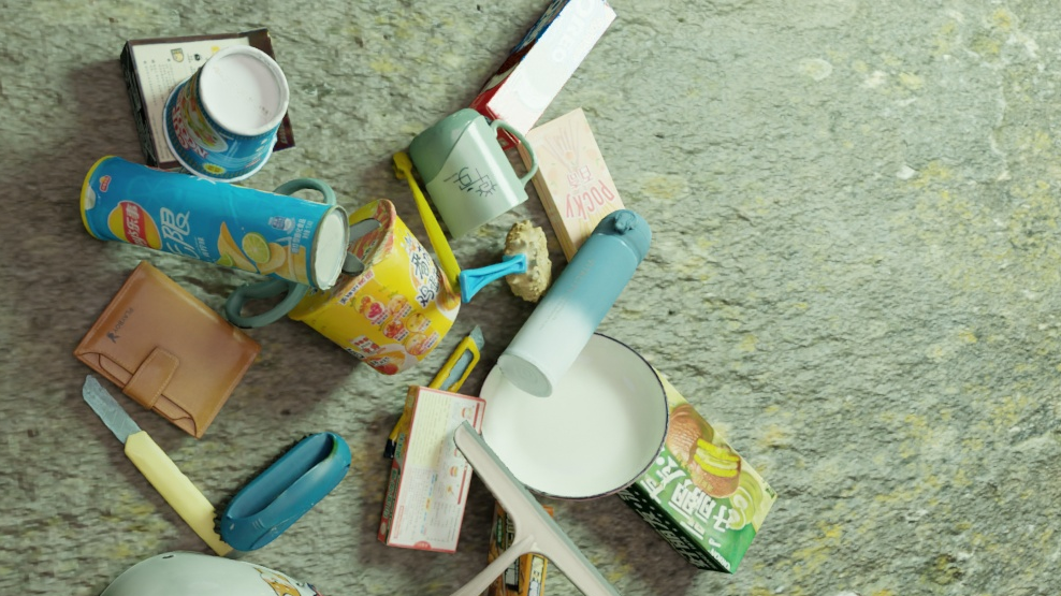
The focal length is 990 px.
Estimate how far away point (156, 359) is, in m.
0.850
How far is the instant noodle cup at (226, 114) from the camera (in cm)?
80.9
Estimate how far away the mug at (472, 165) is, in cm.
97.4
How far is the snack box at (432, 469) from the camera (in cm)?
96.3
